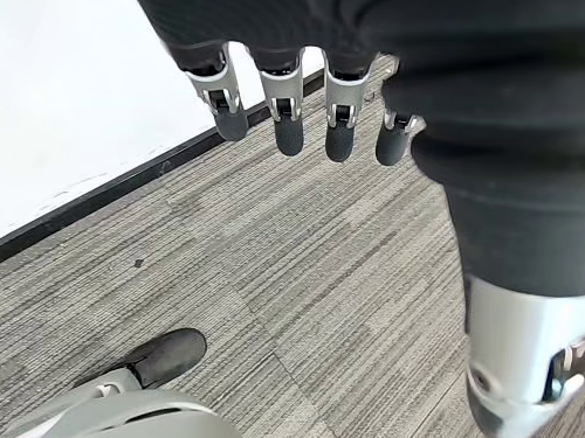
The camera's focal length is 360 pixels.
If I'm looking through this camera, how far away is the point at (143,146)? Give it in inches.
approximately 21.7 in
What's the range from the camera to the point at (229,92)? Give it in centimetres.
approximately 15.4 cm
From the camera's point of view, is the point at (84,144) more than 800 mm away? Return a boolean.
false
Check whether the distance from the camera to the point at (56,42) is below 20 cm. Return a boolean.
false
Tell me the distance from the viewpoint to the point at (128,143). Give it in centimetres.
approximately 52.8 cm
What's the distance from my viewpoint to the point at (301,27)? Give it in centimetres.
approximately 7.8 cm
